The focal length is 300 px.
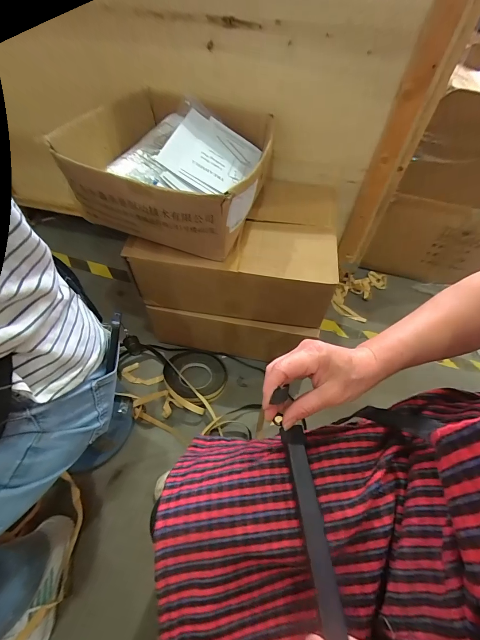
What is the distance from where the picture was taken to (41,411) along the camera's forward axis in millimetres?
322

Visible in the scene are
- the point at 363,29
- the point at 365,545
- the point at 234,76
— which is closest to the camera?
the point at 365,545

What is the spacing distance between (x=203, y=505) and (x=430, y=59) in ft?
2.655

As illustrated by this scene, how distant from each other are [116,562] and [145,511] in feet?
0.313

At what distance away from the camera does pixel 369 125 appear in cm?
84.1

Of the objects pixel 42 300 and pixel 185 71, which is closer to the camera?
pixel 42 300

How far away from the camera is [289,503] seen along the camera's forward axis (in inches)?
10.92

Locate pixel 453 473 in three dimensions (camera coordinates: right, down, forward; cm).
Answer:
(12.0, 8.6, 16.9)

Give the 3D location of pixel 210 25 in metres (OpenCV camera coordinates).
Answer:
(-0.058, -0.589, 0.601)

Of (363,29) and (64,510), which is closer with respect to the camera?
(363,29)

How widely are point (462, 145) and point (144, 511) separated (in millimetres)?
1142

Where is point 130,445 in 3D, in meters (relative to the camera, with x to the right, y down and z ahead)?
(-0.260, 0.298, 0.715)

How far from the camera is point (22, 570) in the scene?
47.9cm

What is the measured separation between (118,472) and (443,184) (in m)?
1.113

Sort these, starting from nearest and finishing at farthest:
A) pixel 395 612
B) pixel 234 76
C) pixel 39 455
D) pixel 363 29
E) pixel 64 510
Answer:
pixel 395 612, pixel 39 455, pixel 363 29, pixel 64 510, pixel 234 76

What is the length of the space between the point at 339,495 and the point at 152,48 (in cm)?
92.4

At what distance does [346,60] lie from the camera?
587 mm

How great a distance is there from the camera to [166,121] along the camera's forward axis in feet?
2.338

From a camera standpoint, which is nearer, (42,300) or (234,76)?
(42,300)

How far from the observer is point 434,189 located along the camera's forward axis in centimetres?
84.2

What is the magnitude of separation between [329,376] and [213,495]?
0.511ft

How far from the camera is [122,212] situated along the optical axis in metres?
0.562

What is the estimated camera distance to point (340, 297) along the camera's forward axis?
101.5 cm
